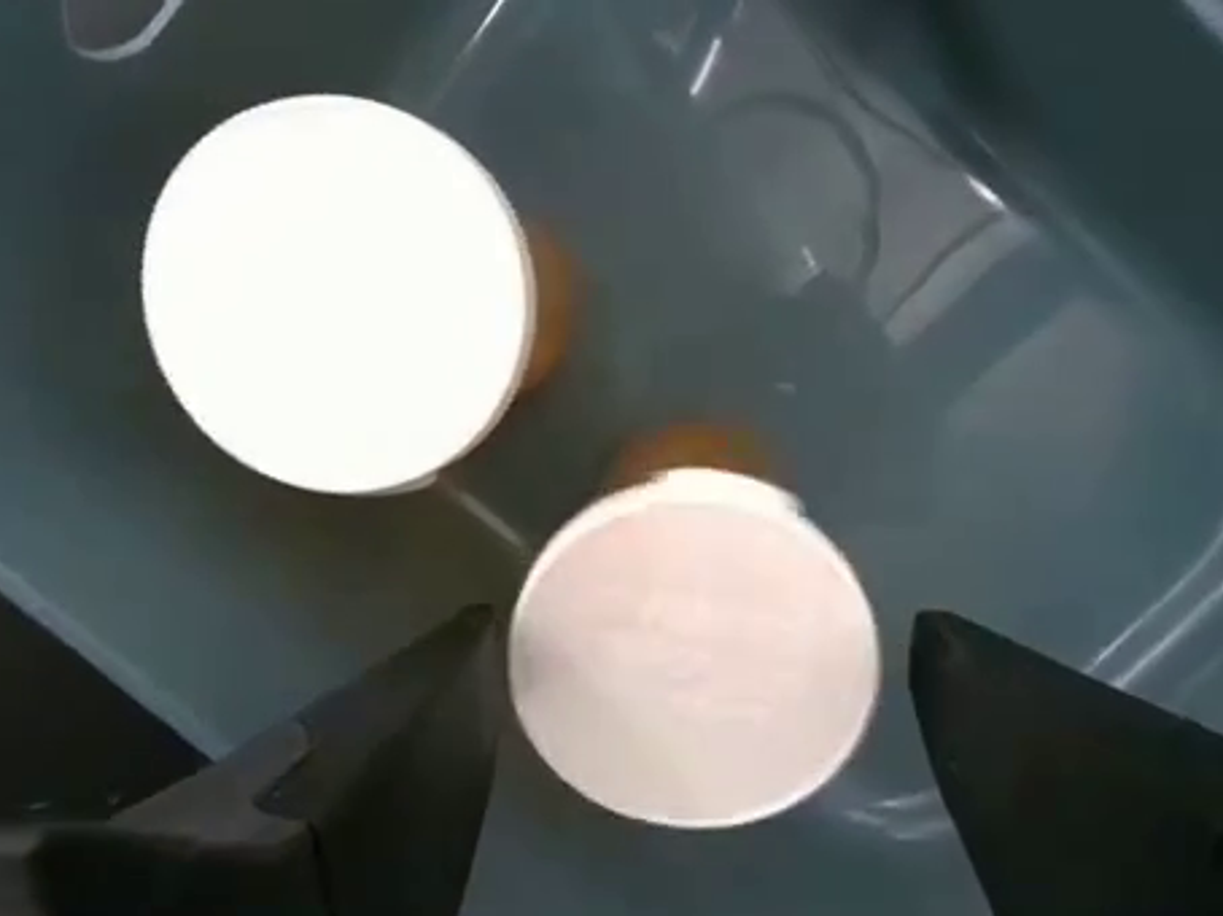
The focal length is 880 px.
Operator: Please work out how wide the white cap at <335, 268> is.
Robot: 0.045 meters
